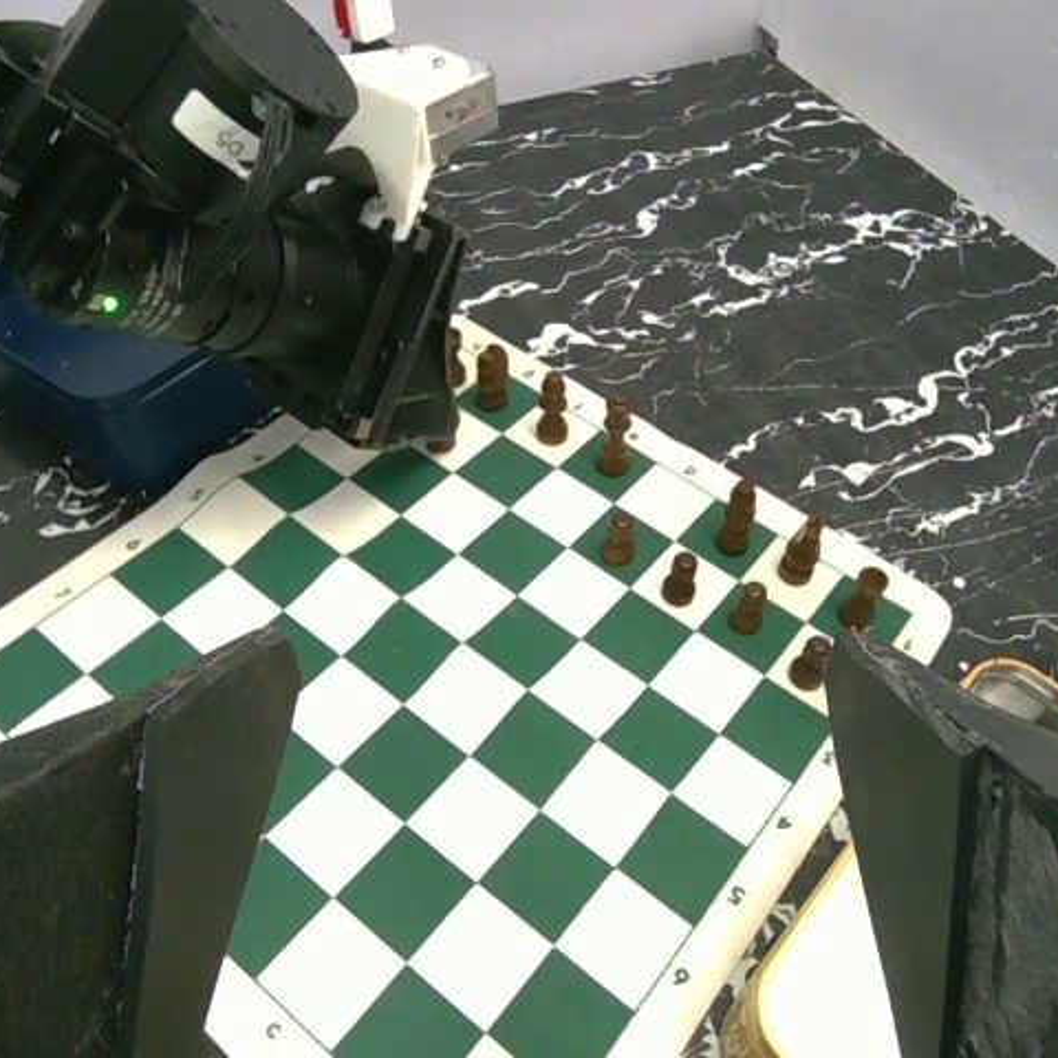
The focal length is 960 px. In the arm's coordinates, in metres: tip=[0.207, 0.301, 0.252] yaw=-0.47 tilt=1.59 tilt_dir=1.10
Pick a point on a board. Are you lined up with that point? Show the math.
Board: pixel (554, 803)
Spot straight below the gripper: (539, 1039)
Offset right in the image ~ 0.004 m
Offset up in the image ~ 0.085 m
Image right, in the arm's axes = (cos(yaw), sin(yaw)) = (cos(-0.47), sin(-0.47)) = (0.892, -0.453)
Image up, in the arm's axes = (-sin(yaw), cos(yaw)) = (0.453, 0.892)
Move = offset right * image right + offset up * image up = 0.004 * (0.892, -0.453) + 0.085 * (0.453, 0.892) = (0.042, 0.074) m
Target = tip + move = (0.207, 0.301) + (0.042, 0.074) = (0.249, 0.375) m
Distance to move = sqrt(0.042**2 + 0.074**2) = 0.085 m
Lined up (within 0.02 m)? 0.085 >= 0.02, so no
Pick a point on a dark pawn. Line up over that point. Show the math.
Dark pawn: pixel (801, 552)
Spot straight below the gripper: (539, 1039)
Offset right in the image ~ 0.115 m
Offset up in the image ~ 0.199 m
Image right, in the arm's axes = (cos(yaw), sin(yaw)) = (cos(-0.47), sin(-0.47)) = (0.892, -0.453)
Image up, in the arm's axes = (-sin(yaw), cos(yaw)) = (0.453, 0.892)
Move = offset right * image right + offset up * image up = 0.115 * (0.892, -0.453) + 0.199 * (0.453, 0.892) = (0.193, 0.125) m
Target = tip + move = (0.207, 0.301) + (0.193, 0.125) = (0.400, 0.426) m
Distance to move = sqrt(0.193**2 + 0.125**2) = 0.230 m
Lined up before the move (within 0.02 m)? 0.230 >= 0.02, so no
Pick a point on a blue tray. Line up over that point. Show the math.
Blue tray: pixel (133, 402)
Spot straight below the gripper: (539, 1039)
Offset right in the image ~ -0.189 m
Offset up in the image ~ 0.246 m
Image right, in the arm's axes = (cos(yaw), sin(yaw)) = (cos(-0.47), sin(-0.47)) = (0.892, -0.453)
Image up, in the arm's axes = (-sin(yaw), cos(yaw)) = (0.453, 0.892)
Move = offset right * image right + offset up * image up = -0.189 * (0.892, -0.453) + 0.246 * (0.453, 0.892) = (-0.057, 0.305) m
Target = tip + move = (0.207, 0.301) + (-0.057, 0.305) = (0.150, 0.606) m
Distance to move = sqrt((-0.057)**2 + 0.305**2) = 0.310 m
Lined up before the move (within 0.02 m)? 0.310 >= 0.02, so no
